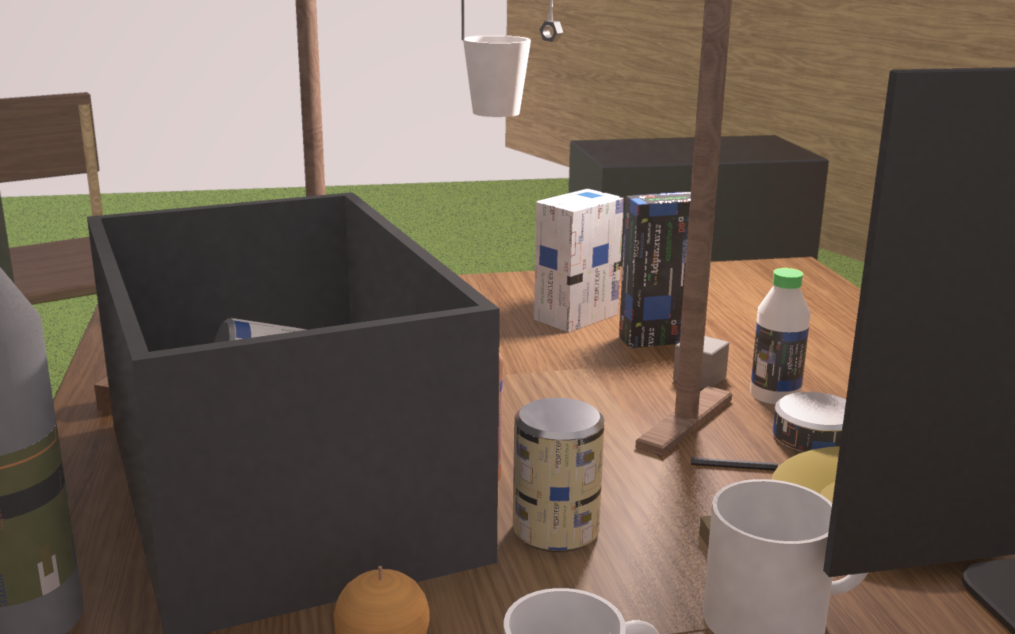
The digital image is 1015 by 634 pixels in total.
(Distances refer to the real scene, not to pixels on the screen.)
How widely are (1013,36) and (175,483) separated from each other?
12.055 ft

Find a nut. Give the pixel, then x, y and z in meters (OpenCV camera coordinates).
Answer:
(545, 32), at (0.038, -0.284, 1.086)

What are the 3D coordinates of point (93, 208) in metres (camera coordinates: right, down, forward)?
(-1.122, -0.295, 2.945)

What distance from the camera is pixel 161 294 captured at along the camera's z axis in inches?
42.16

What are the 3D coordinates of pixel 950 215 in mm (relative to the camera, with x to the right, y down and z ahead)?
(267, -61, 656)

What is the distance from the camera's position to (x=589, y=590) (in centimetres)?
84.8

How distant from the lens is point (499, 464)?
1.006 meters

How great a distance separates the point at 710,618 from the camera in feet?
2.634

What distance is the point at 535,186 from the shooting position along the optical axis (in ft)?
18.079

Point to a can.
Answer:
(557, 474)

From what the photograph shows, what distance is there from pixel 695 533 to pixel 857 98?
3.693 metres

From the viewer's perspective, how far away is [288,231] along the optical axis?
3.619 feet

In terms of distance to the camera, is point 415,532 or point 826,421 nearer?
point 415,532

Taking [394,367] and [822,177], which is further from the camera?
[822,177]

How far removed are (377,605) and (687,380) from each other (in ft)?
1.542

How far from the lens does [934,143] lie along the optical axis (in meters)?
0.636

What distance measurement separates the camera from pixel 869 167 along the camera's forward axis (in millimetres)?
4271

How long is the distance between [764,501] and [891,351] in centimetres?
19.6

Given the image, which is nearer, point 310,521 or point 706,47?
point 310,521
